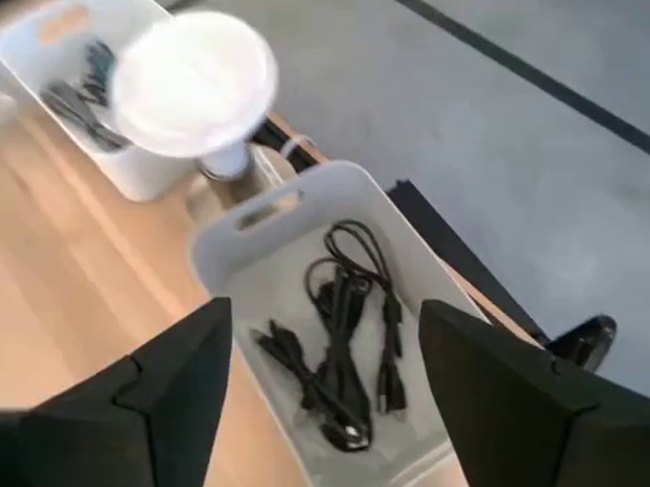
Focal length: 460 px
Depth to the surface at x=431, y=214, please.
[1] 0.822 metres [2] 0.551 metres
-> [1]
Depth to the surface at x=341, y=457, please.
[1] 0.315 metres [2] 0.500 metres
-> [1]
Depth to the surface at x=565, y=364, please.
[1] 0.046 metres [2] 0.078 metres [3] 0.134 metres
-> [2]
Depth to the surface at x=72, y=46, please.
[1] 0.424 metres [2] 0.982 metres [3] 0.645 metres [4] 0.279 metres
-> [1]
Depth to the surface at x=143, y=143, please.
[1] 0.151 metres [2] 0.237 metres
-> [2]
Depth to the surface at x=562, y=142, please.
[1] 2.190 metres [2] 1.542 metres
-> [2]
